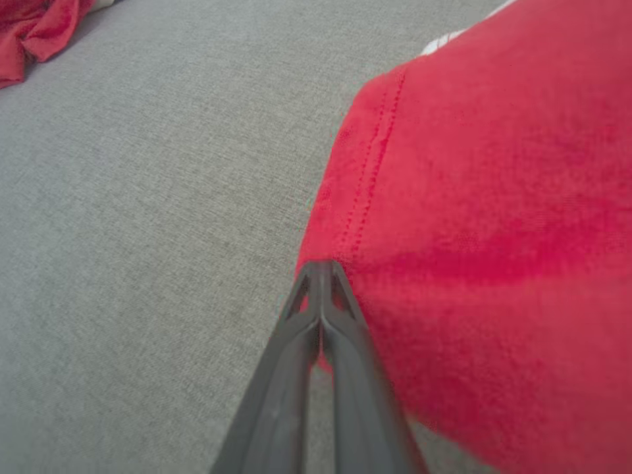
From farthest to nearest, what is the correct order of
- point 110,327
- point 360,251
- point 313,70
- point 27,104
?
point 27,104 → point 313,70 → point 110,327 → point 360,251

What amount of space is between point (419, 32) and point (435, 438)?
0.197m

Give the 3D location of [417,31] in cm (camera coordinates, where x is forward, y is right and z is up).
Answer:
(18.1, 5.6, 11.3)

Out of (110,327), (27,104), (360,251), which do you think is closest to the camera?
(360,251)

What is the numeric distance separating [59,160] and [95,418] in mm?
152

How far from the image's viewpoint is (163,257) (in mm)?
146

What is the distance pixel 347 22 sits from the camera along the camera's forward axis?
0.655 feet

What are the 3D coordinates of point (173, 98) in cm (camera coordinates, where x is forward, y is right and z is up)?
(19.6, -8.3, 8.1)

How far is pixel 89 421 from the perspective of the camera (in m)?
0.125

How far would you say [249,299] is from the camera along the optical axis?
0.415 ft

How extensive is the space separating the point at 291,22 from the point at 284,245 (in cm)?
16.1

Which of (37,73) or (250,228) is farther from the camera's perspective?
(37,73)

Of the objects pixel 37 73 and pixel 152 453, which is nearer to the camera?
pixel 152 453

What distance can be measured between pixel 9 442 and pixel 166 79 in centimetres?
20.4

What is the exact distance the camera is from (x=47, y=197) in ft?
0.612

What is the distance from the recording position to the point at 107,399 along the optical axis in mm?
127

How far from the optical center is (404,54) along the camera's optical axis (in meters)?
0.172

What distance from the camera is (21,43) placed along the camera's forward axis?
0.849ft

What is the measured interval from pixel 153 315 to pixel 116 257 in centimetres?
3.9

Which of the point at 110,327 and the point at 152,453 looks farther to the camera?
the point at 110,327

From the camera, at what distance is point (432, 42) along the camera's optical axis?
17.0 centimetres

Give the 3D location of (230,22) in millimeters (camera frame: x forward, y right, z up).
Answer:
(229, -58, 146)

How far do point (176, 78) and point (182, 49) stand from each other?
1.27 inches
